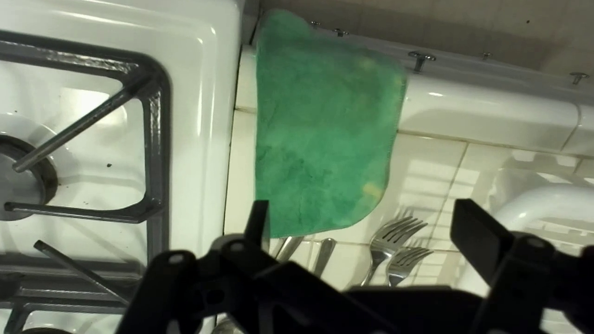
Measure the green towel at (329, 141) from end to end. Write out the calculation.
Real size ≈ 15.4 cm
Endpoints: (329, 229), (331, 37)
Size in the image = √((331 - 329)² + (229 - 37)²) = 192 px
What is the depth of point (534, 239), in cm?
11.6
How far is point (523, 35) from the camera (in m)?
1.146
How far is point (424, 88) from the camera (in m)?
0.258
